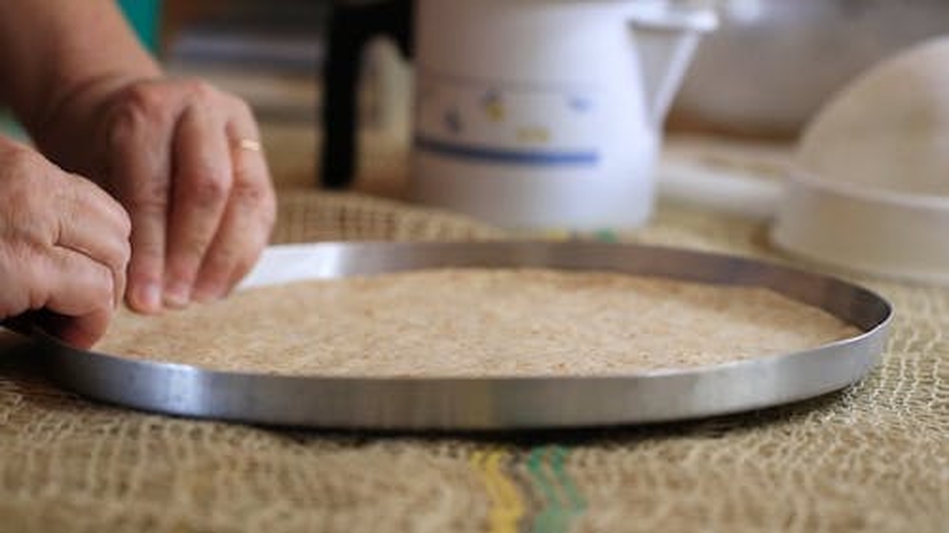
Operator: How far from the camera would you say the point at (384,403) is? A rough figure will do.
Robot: 70 cm
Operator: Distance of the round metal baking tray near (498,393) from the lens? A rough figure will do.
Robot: 70 cm
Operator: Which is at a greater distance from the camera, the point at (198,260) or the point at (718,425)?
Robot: The point at (198,260)
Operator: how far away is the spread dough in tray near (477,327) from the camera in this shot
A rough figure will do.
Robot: 84 cm
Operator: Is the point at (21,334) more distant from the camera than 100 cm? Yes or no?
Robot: No
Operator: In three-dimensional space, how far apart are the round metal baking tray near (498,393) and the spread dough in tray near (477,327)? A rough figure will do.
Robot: 14 cm
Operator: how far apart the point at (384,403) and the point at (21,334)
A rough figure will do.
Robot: 19 cm
